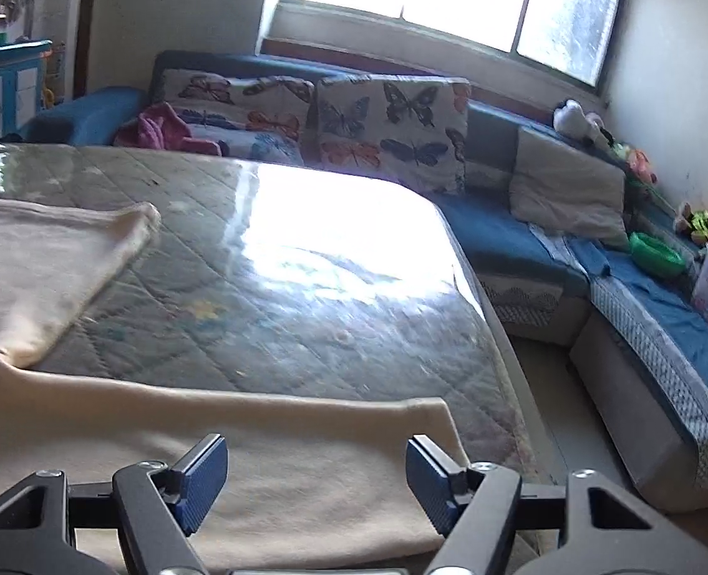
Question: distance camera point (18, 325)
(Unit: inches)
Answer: 8.4 inches.

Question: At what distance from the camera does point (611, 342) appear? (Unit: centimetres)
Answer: 136.9 centimetres.

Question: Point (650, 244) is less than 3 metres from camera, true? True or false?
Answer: True.

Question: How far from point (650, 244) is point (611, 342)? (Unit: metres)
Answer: 0.678 metres.

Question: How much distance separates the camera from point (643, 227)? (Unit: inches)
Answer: 76.8 inches.

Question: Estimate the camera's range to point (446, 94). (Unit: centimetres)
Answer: 176.6 centimetres.

